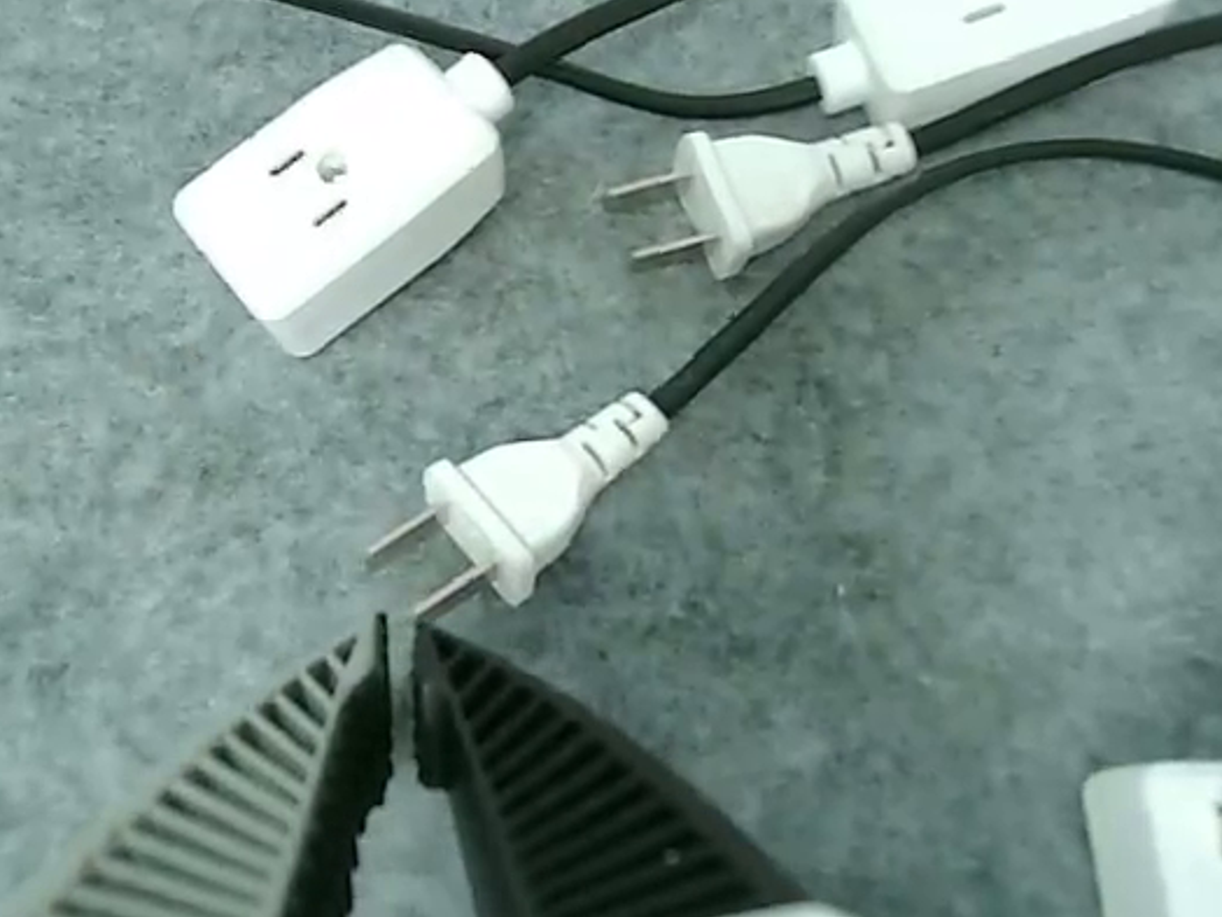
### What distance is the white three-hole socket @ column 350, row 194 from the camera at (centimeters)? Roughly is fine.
I'd say 15 centimeters.

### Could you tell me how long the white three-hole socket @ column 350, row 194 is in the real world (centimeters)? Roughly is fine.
I'd say 5 centimeters.

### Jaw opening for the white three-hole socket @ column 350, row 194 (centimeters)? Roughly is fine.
My estimate is 3 centimeters.

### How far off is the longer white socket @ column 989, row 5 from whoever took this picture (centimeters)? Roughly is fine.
Estimated at 16 centimeters.

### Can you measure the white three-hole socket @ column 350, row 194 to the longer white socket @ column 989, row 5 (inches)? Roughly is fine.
That's roughly 4 inches.

